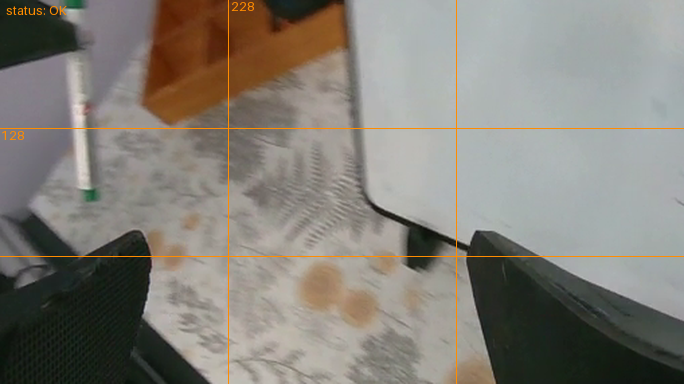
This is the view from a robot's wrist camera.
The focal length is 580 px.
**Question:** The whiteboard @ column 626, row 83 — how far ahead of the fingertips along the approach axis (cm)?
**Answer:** 11.6cm

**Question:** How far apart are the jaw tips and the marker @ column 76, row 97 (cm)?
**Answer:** 19.4cm

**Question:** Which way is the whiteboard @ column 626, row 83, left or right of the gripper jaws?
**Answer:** right

